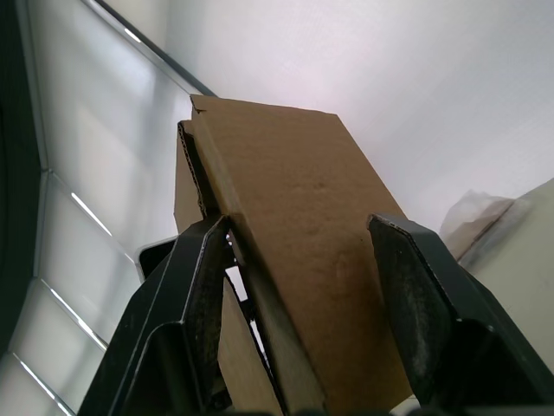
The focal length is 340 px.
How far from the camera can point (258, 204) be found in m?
0.097

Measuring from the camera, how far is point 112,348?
61 mm

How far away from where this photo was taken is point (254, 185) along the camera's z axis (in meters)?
0.101

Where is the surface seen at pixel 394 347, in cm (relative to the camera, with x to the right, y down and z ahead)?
(3.0, 3.6, 8.6)

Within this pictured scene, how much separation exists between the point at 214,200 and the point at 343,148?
0.190ft

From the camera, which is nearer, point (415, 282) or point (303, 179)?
point (415, 282)

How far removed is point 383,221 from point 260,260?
1.35 inches

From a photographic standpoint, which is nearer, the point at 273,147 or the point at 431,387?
the point at 431,387

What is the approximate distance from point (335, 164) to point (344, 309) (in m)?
0.057

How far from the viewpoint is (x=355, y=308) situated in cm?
8.9

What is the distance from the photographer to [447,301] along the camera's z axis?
2.39 inches

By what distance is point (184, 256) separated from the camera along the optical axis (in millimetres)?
76

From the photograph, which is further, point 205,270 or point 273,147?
point 273,147

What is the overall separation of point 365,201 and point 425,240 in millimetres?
43

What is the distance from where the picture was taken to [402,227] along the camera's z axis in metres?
0.081

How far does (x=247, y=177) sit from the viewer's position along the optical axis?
101 mm

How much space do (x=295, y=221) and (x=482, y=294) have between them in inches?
1.98

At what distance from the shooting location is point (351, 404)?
2.91 inches

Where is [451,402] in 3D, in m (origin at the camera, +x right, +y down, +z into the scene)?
(0.035, 0.039, 0.066)

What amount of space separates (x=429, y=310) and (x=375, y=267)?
37mm

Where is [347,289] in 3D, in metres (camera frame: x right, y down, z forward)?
(0.019, 0.023, 0.092)
